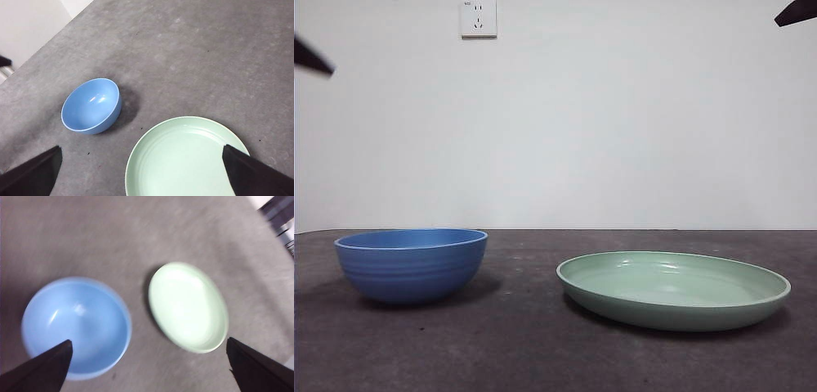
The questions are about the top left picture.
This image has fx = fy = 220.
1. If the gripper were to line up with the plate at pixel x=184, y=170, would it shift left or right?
Right
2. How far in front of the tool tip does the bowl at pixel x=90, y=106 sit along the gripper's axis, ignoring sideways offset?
Around 373 mm
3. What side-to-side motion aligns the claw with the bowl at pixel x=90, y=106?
Left by 122 mm
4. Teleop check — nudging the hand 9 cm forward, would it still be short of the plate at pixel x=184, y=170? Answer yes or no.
Yes
